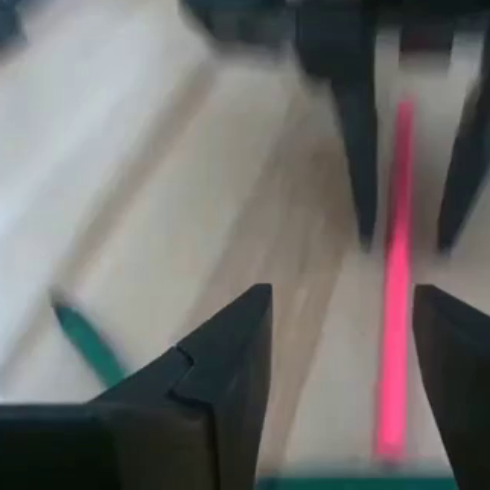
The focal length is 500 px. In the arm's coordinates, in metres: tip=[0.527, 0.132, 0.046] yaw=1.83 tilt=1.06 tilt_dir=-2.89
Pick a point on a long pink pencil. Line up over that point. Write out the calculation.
Long pink pencil: pixel (391, 416)
Going straight down, the gripper lands at: (328, 399)
Gap right in the picture ≈ 0.019 m
Gap up in the picture ≈ -0.005 m
Picture right, in the arm's axes = (cos(yaw), sin(yaw)) = (cos(1.83), sin(1.83)) = (-0.256, 0.967)
Picture up, in the arm's axes = (-sin(yaw), cos(yaw)) = (-0.967, -0.256)
Move = gap right · picture right + gap up · picture up = 0.019 · (-0.256, 0.967) + (-0.005) · (-0.967, -0.256) = (0.000, 0.020) m
Target = tip + move = (0.527, 0.132) + (0.000, 0.020) = (0.527, 0.152) m
Length of the move = √(0.000² + 0.020²) = 0.02000 m
Lined up to begin with (within 0.02 m)? 0.02000 ≥ 0.02, so no
